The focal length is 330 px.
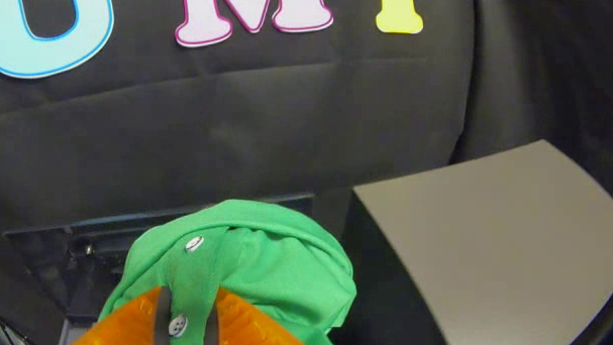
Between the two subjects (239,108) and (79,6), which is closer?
(79,6)

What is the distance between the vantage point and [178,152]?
0.647m

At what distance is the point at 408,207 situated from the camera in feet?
1.081

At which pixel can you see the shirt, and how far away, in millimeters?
(265,266), 145 millimeters

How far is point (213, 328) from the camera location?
0.331 ft

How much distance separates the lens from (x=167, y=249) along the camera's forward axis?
0.488 feet

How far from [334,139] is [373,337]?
570 millimetres

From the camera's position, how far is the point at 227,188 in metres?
0.743

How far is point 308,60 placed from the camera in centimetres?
68.9

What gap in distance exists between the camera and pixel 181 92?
592mm

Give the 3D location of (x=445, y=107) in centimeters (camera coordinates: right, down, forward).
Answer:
(43.9, -20.9, 92.7)

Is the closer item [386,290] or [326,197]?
[386,290]

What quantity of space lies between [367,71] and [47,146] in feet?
2.441

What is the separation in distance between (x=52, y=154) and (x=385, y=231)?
24.28 inches

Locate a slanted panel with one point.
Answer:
(486, 255)

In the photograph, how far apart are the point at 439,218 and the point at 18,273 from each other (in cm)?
96.7

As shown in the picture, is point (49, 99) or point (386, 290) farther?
point (49, 99)

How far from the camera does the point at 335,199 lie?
912 millimetres

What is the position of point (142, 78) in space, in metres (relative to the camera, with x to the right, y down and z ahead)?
(-0.298, -0.207, 0.541)
